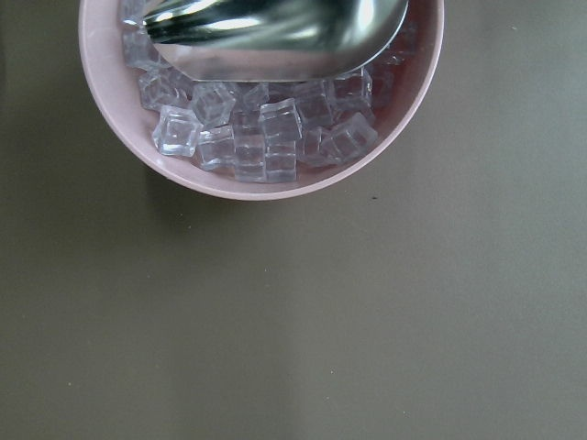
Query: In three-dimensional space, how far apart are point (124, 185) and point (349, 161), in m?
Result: about 0.182 m
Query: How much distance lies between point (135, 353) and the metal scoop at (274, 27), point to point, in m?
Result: about 0.254 m
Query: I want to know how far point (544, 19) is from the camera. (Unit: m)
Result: about 0.317 m
